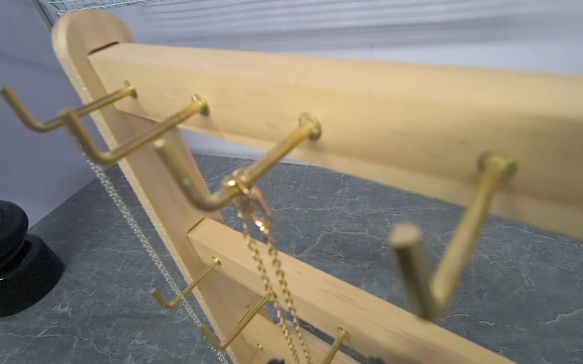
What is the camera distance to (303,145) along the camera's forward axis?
80mm

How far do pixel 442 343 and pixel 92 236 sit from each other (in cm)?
53.7

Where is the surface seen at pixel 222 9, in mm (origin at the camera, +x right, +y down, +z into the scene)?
(-98, -236, 498)

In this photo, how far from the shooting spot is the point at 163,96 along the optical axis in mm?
109

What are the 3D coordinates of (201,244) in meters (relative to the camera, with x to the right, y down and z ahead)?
(-0.046, 0.031, 0.173)

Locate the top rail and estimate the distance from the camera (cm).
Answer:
(407, 116), 5.9 cm

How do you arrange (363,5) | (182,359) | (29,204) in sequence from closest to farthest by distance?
(182,359) → (363,5) → (29,204)

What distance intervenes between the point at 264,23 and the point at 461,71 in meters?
0.47

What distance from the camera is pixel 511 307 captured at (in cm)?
28.7

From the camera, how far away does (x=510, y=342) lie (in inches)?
10.36

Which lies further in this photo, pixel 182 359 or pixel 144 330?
pixel 144 330

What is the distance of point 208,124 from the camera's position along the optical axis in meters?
0.10

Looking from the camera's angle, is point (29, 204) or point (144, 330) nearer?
point (144, 330)

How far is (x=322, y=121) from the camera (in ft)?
0.24

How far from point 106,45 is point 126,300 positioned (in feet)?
1.14

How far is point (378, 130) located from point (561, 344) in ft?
1.05

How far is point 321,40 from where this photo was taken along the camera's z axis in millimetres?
457

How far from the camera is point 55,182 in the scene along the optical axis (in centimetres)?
63.4
